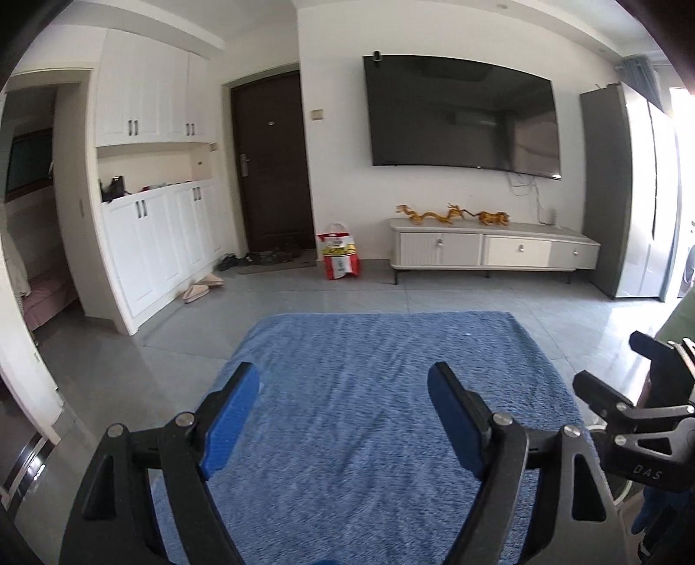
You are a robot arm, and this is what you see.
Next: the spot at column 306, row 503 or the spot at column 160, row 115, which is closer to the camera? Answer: The spot at column 306, row 503.
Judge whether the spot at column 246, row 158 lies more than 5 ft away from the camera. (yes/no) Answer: Yes.
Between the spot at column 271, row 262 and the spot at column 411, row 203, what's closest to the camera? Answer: The spot at column 411, row 203.
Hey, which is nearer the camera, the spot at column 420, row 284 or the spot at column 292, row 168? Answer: The spot at column 420, row 284.
